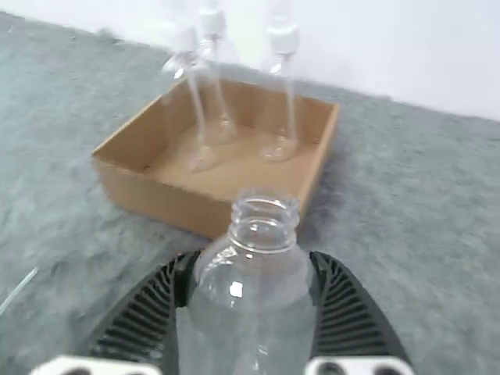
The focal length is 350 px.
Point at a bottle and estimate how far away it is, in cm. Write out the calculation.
Position in the image: (252, 296)
Endpoints: (192, 278), (317, 290)
Size in the image = sqrt((317 - 192)^2 + (290 - 278)^2) = 126 px
True size ≈ 4.0 cm
Depth = focal length * true size / size in the image = 350 * 4.0 / 126 = 11.1 cm
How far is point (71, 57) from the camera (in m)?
0.48
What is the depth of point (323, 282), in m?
0.11
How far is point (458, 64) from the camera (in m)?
0.39
